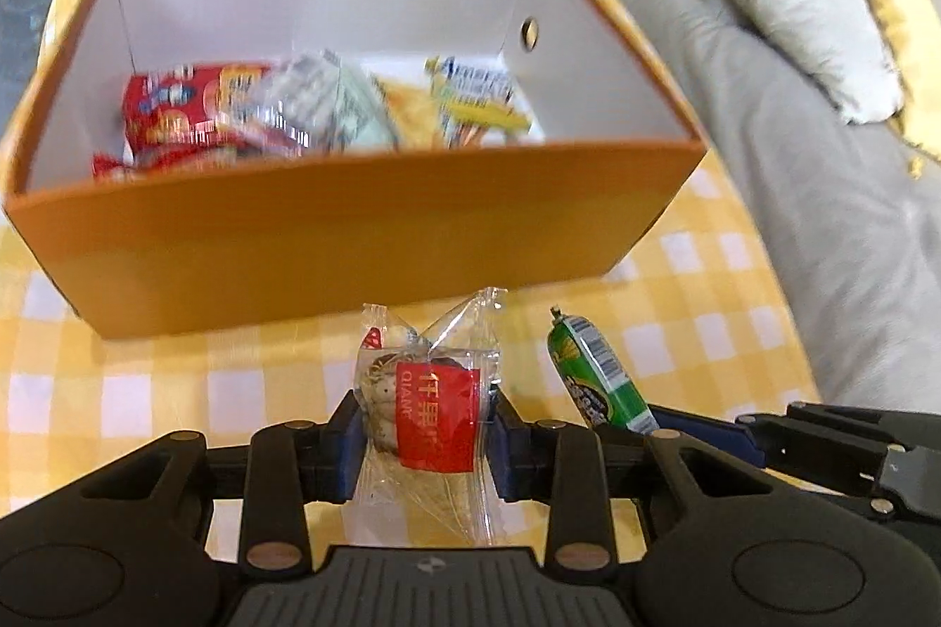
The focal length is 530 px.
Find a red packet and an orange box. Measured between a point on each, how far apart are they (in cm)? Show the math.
Red packet: pixel (437, 397), depth ≈ 12.6 cm
Orange box: pixel (164, 254), depth ≈ 18.6 cm
Difference in the image plane ≈ 11.2 cm
Depth difference = 18.6 - 12.6 = 6.0 cm
Total distance = √(difference in the image plane² + depth difference²) = √(11.2² + 6.0²) = 12.7 cm
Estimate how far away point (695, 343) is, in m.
0.298
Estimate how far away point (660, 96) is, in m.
0.243
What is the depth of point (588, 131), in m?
0.313
